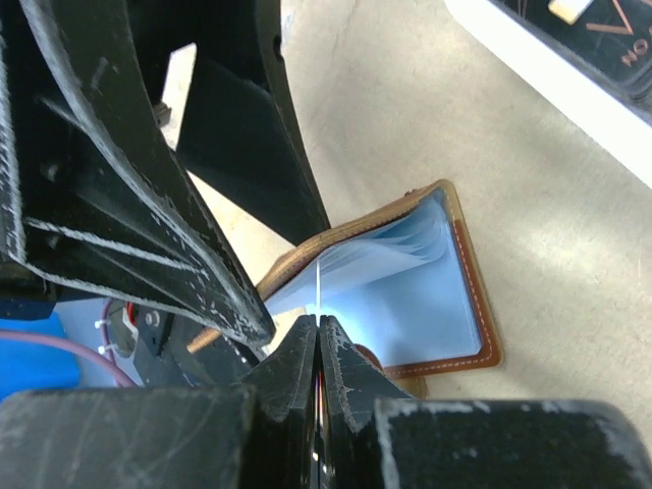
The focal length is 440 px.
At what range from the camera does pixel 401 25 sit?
0.642 feet

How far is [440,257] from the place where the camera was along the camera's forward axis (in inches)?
7.18

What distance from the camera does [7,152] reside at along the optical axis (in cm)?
10.4

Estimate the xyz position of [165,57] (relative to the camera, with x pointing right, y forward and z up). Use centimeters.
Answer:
(-5.4, 14.8, 6.3)

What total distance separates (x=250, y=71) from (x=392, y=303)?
4.49 inches

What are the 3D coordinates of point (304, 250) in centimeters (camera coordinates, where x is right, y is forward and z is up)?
(-0.7, 14.2, -0.2)

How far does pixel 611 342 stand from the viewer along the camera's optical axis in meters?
0.14

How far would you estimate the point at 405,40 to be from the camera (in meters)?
0.19

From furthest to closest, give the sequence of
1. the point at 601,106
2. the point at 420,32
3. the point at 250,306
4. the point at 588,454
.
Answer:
the point at 420,32 > the point at 250,306 > the point at 601,106 > the point at 588,454

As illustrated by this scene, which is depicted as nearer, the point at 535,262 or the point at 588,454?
the point at 588,454

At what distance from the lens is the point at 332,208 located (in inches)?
9.10

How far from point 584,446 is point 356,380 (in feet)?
0.19

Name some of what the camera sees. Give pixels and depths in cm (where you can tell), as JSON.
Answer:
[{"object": "blue inner pockets", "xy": [395, 295], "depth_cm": 20.0}, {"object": "credit card", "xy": [319, 290]}]

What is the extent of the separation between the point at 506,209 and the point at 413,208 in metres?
0.03

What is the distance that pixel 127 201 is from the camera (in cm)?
12.5

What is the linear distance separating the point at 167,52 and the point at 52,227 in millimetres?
68

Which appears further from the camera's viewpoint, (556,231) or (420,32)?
(420,32)

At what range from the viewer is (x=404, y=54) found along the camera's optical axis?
0.640 ft
